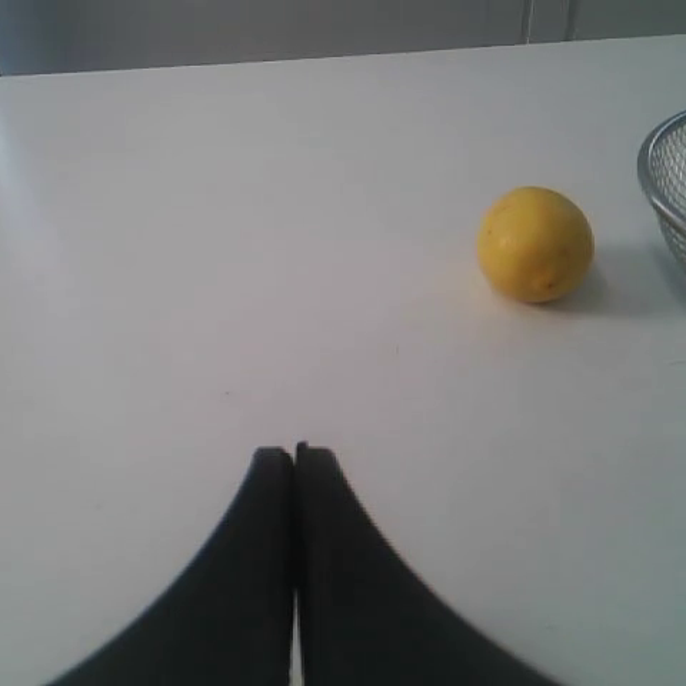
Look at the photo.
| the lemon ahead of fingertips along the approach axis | 0.23m. |
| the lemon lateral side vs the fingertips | Right. |
